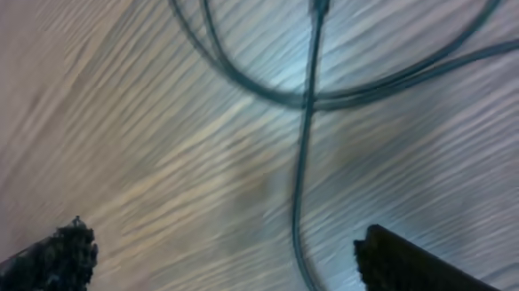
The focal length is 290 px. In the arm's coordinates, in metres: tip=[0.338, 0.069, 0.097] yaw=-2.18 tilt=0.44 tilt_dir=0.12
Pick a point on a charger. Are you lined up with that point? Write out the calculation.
Charger: pixel (304, 161)
Going straight down, the gripper lands at: (281, 167)
Offset right in the image ≈ 0.016 m
Offset up in the image ≈ 0.005 m
Image right, in the arm's axes = (cos(yaw), sin(yaw)) = (cos(-2.18), sin(-2.18)) = (-0.572, -0.820)
Image up, in the arm's axes = (-sin(yaw), cos(yaw)) = (0.820, -0.572)
Move = offset right × image right + offset up × image up = 0.016 × (-0.572, -0.820) + 0.005 × (0.820, -0.572) = (-0.005, -0.016) m
New position = tip + move = (0.338, 0.069) + (-0.005, -0.016) = (0.333, 0.053) m
Length of the move = √((-0.005)² + (-0.016)²) = 0.017 m
Lined up (within 0.02 m)? 0.017 < 0.02, so yes
